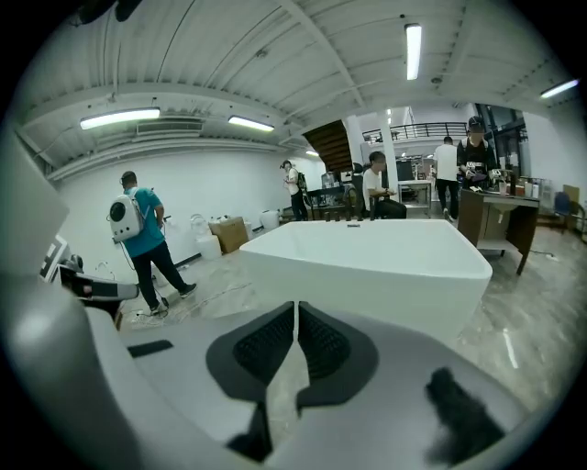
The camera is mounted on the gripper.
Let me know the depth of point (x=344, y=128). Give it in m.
3.495 meters
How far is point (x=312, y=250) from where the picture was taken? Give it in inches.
56.2 inches
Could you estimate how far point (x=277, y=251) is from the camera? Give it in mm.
1290 millimeters
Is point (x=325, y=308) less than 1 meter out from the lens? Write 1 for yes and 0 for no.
1
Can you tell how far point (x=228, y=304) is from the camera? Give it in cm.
124.2 centimeters
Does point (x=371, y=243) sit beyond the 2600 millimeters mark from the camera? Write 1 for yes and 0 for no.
0
